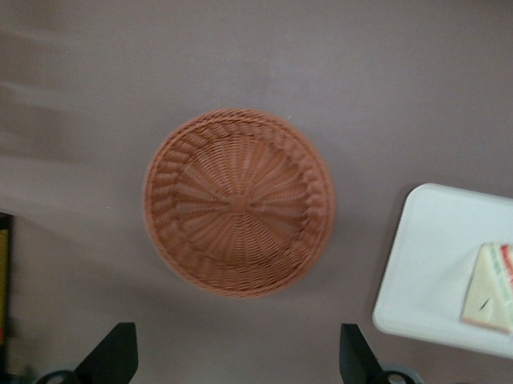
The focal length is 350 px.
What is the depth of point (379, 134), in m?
0.541
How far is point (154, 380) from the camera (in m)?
0.666
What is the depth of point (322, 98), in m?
0.535
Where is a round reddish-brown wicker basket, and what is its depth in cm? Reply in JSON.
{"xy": [240, 200], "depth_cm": 56.0}
